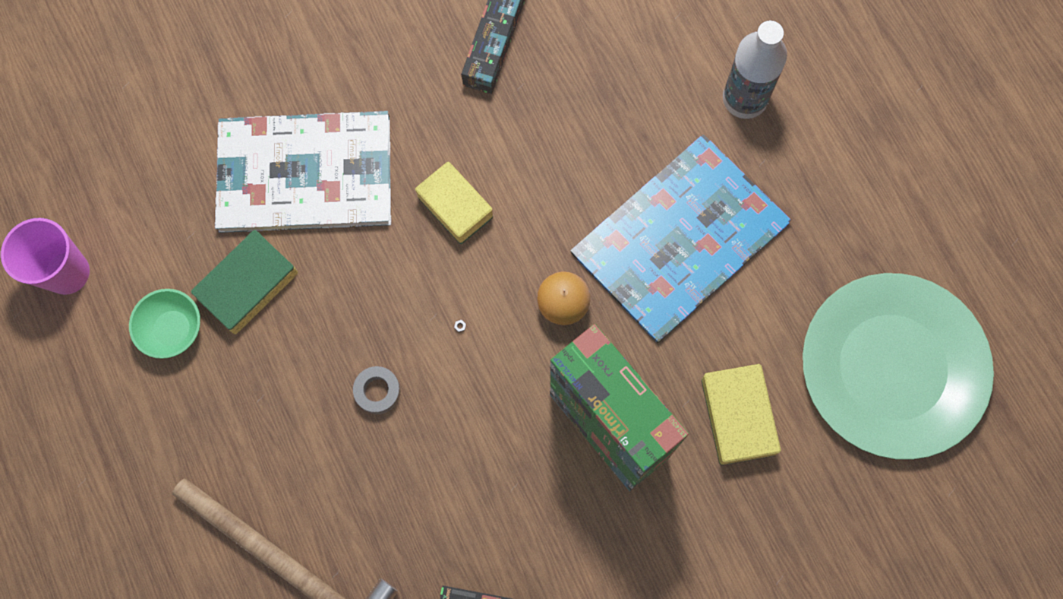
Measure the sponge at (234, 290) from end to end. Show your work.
Real size ≈ 11.4 cm
Edges: (212, 313), (276, 250)
Size in pixels = √((276 - 212)² + (313 - 250)²) = 90 px
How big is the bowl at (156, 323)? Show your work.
Real size ≈ 8.7 cm
Edges: (129, 323), (200, 323)
Size in pixels = 200 - 129 = 71 px
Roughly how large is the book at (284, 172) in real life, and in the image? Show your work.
Real size ≈ 22.7 cm
Edges: (217, 175), (389, 168)
Size in pixels = √((389 - 217)² + (175 - 168)²) = 172 px
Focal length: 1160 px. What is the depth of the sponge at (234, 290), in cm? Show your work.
Depth = focal length · real size / size in pixels = 1160 · 11.4 / 90 = 146.9 cm
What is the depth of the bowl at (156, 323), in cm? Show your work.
Depth = focal length · real size / size in pixels = 1160 · 8.7 / 71 = 142.1 cm
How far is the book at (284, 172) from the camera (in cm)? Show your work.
Depth = focal length · real size / size in pixels = 1160 · 22.7 / 172 = 153.1 cm
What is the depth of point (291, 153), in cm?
153.0
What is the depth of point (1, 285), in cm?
150.8
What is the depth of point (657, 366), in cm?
146.8
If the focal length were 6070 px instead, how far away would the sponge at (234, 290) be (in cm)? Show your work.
Depth = focal length · real size / size in pixels = 6070 · 11.4 / 90 = 768.9 cm
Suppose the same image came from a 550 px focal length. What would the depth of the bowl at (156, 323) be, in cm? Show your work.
Depth = focal length · real size / size in pixels = 550 · 8.7 / 71 = 67.4 cm
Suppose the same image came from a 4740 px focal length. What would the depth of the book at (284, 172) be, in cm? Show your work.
Depth = focal length · real size / size in pixels = 4740 · 22.7 / 172 = 625.6 cm
